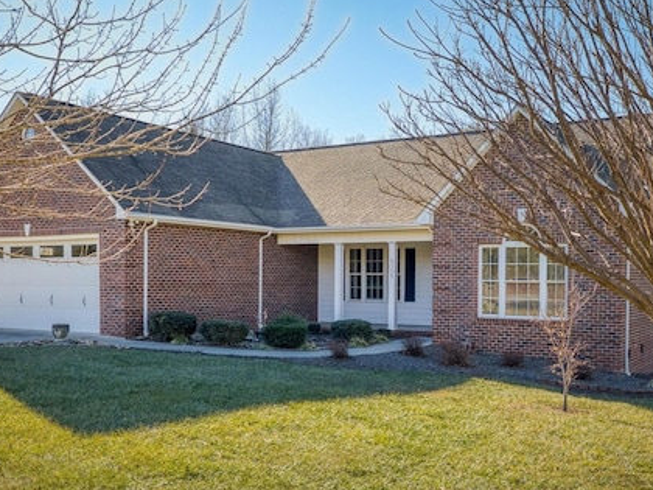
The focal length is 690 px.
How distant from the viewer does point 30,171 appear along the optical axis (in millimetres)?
3799

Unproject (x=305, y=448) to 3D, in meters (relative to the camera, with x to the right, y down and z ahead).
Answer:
(-0.20, 1.96, 6.63)

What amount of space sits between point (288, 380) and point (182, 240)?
22.7 feet

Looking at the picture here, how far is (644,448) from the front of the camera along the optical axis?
6891mm

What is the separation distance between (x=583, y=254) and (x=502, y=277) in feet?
27.0

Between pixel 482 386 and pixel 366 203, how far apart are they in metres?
8.76

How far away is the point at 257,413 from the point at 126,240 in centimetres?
796

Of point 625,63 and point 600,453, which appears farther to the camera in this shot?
point 600,453

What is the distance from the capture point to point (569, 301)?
1107cm

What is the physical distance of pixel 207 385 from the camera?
962 cm

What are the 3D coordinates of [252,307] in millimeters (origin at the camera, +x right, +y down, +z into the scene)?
(-1926, 1632, 18167)

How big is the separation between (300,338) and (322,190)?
21.9 feet

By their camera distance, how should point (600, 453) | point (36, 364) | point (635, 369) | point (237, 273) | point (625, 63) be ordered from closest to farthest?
point (625, 63) → point (600, 453) → point (36, 364) → point (635, 369) → point (237, 273)

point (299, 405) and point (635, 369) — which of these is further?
point (635, 369)

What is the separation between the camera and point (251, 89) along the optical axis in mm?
4075

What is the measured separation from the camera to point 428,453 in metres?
6.58

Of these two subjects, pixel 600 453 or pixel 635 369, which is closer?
pixel 600 453

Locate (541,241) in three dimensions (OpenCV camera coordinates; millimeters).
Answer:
(1873, -26, 5940)

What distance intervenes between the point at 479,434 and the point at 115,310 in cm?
1000

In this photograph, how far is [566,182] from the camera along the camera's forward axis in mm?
5723

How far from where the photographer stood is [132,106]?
12.6 ft

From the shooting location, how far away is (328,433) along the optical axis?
7.21 m

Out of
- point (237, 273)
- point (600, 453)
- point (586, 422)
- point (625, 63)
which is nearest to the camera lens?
point (625, 63)
